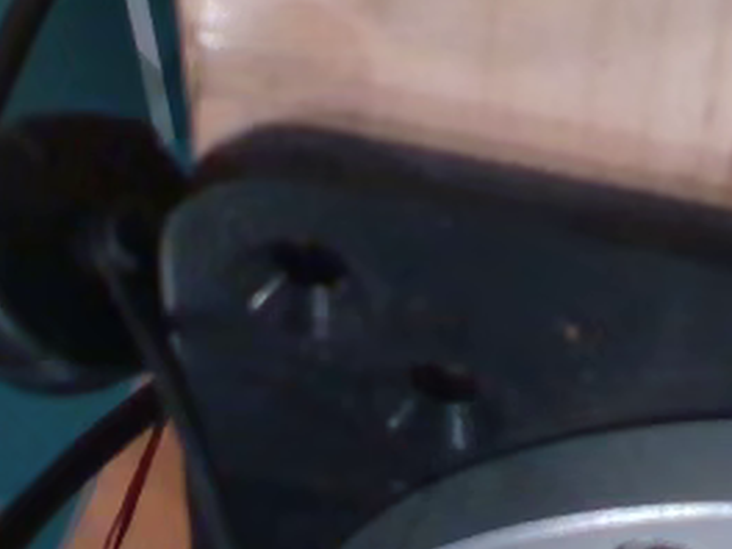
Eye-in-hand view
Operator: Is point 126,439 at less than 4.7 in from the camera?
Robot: no
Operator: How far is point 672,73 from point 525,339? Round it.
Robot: 1 in
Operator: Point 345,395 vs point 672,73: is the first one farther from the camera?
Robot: yes
